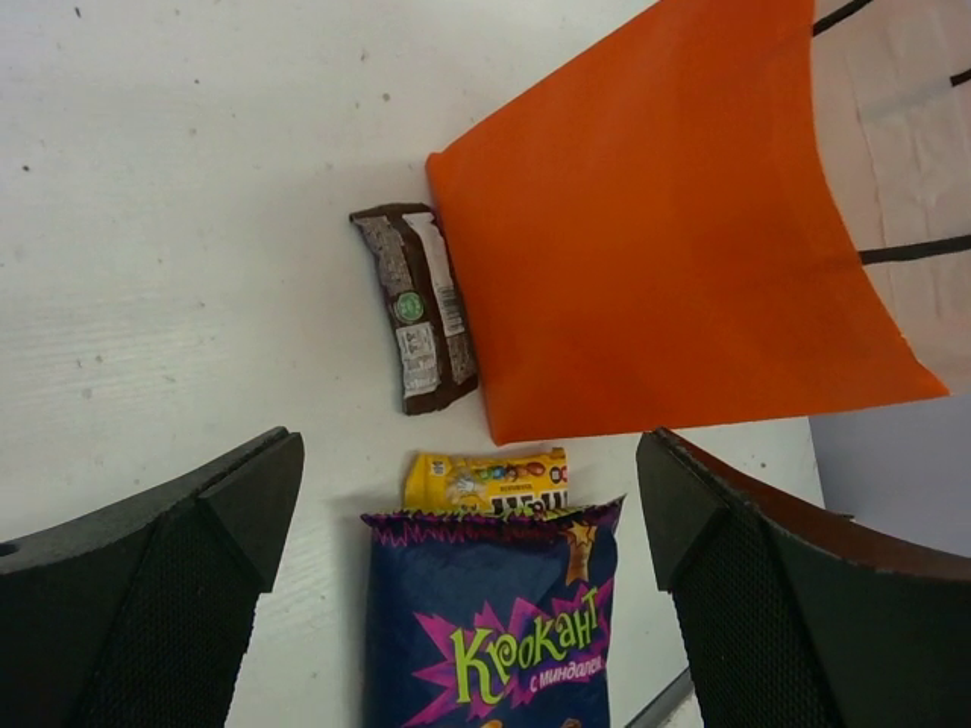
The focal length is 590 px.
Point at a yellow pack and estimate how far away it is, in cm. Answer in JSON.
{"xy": [486, 483], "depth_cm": 38.0}
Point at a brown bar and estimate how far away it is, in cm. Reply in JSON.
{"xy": [416, 304], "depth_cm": 35.6}
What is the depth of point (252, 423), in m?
0.309
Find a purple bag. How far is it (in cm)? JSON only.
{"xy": [492, 639], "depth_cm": 32.9}
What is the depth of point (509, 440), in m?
0.401
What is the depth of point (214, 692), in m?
0.105
